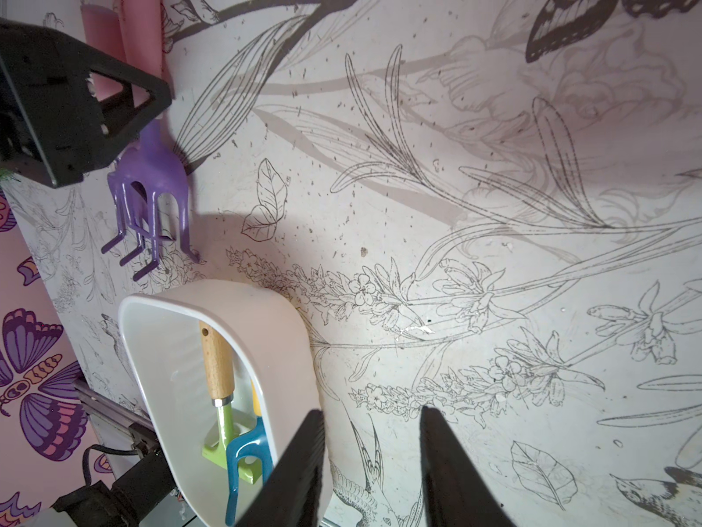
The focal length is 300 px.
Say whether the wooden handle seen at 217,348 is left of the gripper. Yes.
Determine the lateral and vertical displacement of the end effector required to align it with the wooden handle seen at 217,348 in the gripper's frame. Left by 14.3 centimeters, down by 10.2 centimeters.
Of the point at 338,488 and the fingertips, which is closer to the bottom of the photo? The point at 338,488.
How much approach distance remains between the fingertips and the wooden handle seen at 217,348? 14.4 centimeters.
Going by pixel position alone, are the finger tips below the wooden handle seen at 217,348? Yes.
